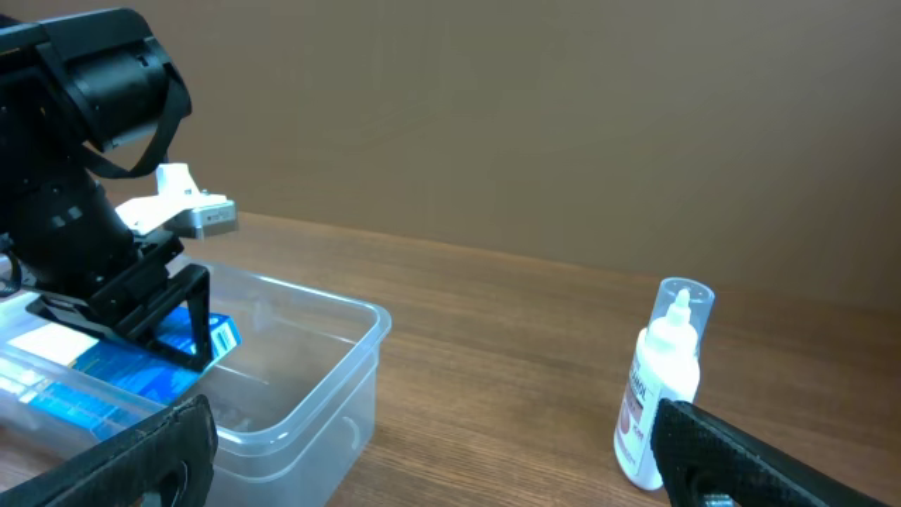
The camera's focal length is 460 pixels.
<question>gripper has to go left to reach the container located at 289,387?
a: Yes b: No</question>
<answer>a</answer>
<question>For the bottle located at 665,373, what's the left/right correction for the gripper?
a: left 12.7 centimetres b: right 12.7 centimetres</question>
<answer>b</answer>
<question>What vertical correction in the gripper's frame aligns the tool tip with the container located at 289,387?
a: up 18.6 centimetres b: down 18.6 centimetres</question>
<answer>b</answer>
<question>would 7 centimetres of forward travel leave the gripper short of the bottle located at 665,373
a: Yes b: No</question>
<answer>a</answer>
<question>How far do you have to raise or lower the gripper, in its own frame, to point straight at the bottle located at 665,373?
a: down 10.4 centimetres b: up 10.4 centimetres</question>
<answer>a</answer>
